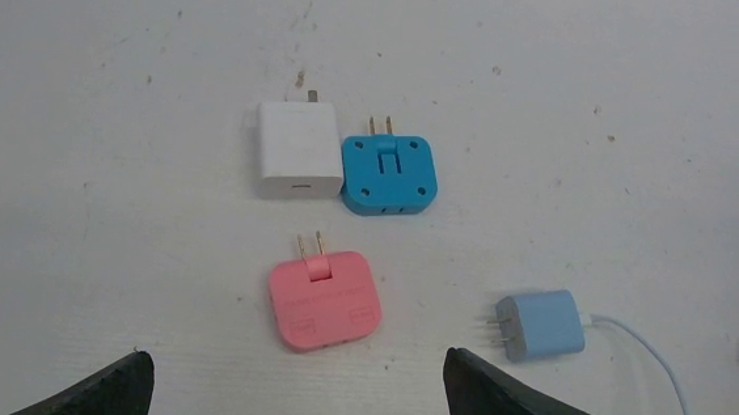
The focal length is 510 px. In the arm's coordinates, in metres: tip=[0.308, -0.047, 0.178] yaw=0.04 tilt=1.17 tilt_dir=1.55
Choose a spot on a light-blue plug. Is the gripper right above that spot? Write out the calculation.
Light-blue plug: at (541, 326)
Where the gripper would land: (270, 403)
Error right in the image ≈ 0.168 m
Error up in the image ≈ 0.047 m
Image right, in the arm's axes = (cos(yaw), sin(yaw)) = (cos(0.04), sin(0.04)) = (0.999, 0.040)
Image up, in the arm's axes = (-sin(yaw), cos(yaw)) = (-0.040, 0.999)
Move = error right × image right + error up × image up = 0.168 × (0.999, 0.040) + 0.047 × (-0.040, 0.999) = (0.166, 0.054) m
New position = tip + move = (0.308, -0.047) + (0.166, 0.054) = (0.474, 0.007) m
Distance to move = √(0.166² + 0.054²) = 0.175 m
Lined up (within 0.02 m)? 0.175 ≥ 0.02, so no
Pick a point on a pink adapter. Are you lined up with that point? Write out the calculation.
Pink adapter: at (322, 300)
Where the gripper would land: (270, 403)
Error right in the image ≈ 0.029 m
Error up in the image ≈ 0.060 m
Image right, in the arm's axes = (cos(yaw), sin(yaw)) = (cos(0.04), sin(0.04)) = (0.999, 0.040)
Image up, in the arm's axes = (-sin(yaw), cos(yaw)) = (-0.040, 0.999)
Move = error right × image right + error up × image up = 0.029 × (0.999, 0.040) + 0.060 × (-0.040, 0.999) = (0.027, 0.061) m
New position = tip + move = (0.308, -0.047) + (0.027, 0.061) = (0.335, 0.014) m
Distance to move = √(0.027² + 0.061²) = 0.067 m
Lined up (within 0.02 m)? 0.067 ≥ 0.02, so no
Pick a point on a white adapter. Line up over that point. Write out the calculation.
White adapter: at (299, 149)
Where the gripper would land: (270, 403)
Error right in the image ≈ 0.011 m
Error up in the image ≈ 0.154 m
Image right, in the arm's axes = (cos(yaw), sin(yaw)) = (cos(0.04), sin(0.04)) = (0.999, 0.040)
Image up, in the arm's axes = (-sin(yaw), cos(yaw)) = (-0.040, 0.999)
Move = error right × image right + error up × image up = 0.011 × (0.999, 0.040) + 0.154 × (-0.040, 0.999) = (0.005, 0.154) m
New position = tip + move = (0.308, -0.047) + (0.005, 0.154) = (0.313, 0.107) m
Distance to move = √(0.005² + 0.154²) = 0.154 m
Lined up before the move (within 0.02 m)? 0.154 ≥ 0.02, so no
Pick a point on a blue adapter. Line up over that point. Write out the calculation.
Blue adapter: at (388, 174)
Where the gripper would land: (270, 403)
Error right in the image ≈ 0.074 m
Error up in the image ≈ 0.151 m
Image right, in the arm's axes = (cos(yaw), sin(yaw)) = (cos(0.04), sin(0.04)) = (0.999, 0.040)
Image up, in the arm's axes = (-sin(yaw), cos(yaw)) = (-0.040, 0.999)
Move = error right × image right + error up × image up = 0.074 × (0.999, 0.040) + 0.151 × (-0.040, 0.999) = (0.068, 0.154) m
New position = tip + move = (0.308, -0.047) + (0.068, 0.154) = (0.376, 0.107) m
Distance to move = √(0.068² + 0.154²) = 0.168 m
Lined up before the move (within 0.02 m)? 0.168 ≥ 0.02, so no
